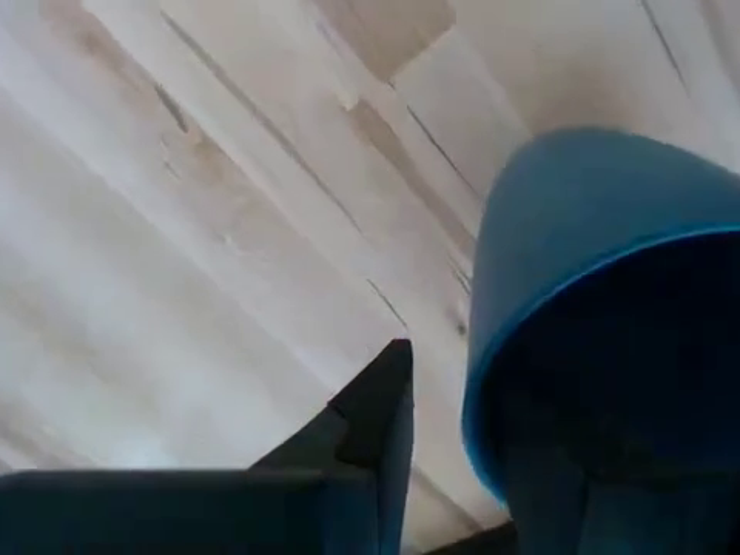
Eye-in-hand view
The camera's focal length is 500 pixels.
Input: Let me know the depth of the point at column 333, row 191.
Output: Approx. 18.3 cm.
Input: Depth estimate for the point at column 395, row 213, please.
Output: Approx. 18.4 cm.
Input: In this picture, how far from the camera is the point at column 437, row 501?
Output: Approx. 26.0 cm.
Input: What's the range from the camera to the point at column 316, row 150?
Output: Approx. 17.6 cm.
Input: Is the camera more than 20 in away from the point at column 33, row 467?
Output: No.
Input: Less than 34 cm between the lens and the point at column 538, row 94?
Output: Yes.
